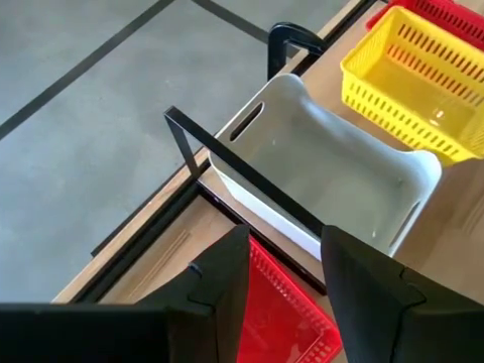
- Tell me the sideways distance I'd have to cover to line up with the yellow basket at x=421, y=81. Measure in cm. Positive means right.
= 20.5
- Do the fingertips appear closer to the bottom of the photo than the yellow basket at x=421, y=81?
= yes
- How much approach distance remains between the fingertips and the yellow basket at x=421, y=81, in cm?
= 36.4
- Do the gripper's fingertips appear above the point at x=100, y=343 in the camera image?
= yes
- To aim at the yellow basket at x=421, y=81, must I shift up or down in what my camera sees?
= up
